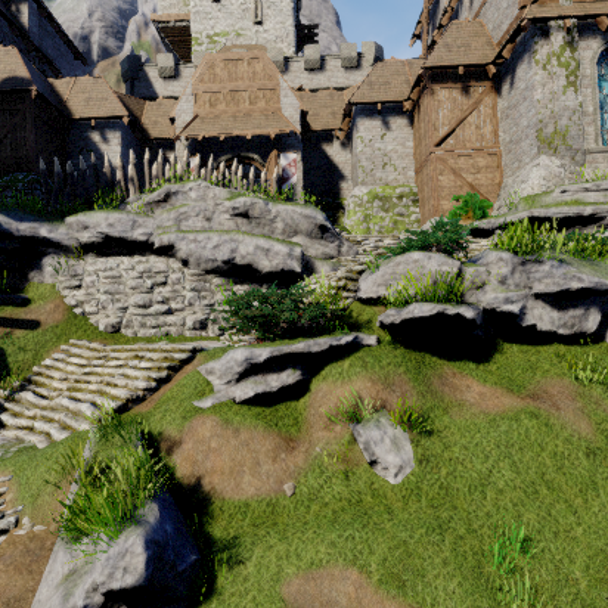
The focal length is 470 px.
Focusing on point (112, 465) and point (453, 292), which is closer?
point (112, 465)

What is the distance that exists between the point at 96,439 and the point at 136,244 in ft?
28.9

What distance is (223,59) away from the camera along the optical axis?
24.3m

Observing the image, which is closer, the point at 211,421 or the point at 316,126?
the point at 211,421

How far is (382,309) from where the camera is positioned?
10.6m

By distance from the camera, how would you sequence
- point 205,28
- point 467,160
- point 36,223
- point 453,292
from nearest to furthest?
point 453,292, point 36,223, point 467,160, point 205,28

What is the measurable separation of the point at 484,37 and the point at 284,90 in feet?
31.5

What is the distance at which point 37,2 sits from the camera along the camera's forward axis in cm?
2811

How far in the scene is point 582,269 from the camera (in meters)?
9.82

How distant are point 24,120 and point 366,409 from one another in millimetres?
21404

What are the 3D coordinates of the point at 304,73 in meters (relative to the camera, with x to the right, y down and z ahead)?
(-0.03, -18.97, 39.27)

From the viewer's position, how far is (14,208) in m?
16.9

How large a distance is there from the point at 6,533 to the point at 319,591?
509 cm

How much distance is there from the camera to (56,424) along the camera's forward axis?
10058 mm

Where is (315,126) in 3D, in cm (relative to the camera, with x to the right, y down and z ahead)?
(57, -1002, 2692)

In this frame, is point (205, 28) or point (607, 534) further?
point (205, 28)

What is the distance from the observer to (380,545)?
669 centimetres

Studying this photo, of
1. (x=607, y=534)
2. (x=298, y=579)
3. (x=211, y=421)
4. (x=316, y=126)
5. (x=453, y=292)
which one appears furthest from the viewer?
(x=316, y=126)

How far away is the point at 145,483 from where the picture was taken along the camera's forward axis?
6501 mm

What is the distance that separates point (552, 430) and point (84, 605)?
25.0 feet

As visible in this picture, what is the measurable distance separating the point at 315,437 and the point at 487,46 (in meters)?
20.8

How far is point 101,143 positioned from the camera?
79.1ft

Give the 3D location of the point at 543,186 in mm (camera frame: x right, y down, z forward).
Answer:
(8679, -4248, 17529)
